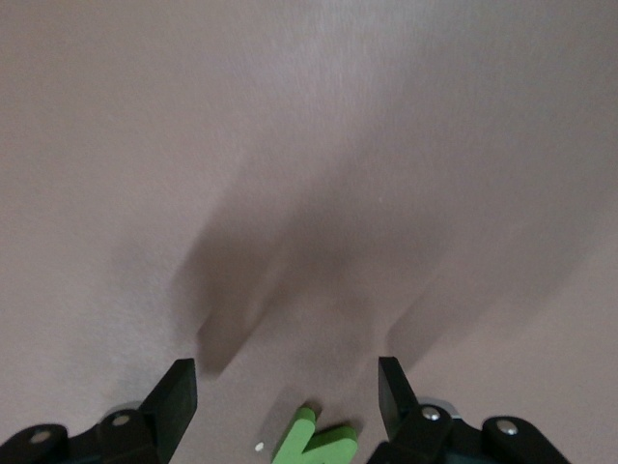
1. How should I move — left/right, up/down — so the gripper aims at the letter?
Right 0.5 inches, down 1.4 inches
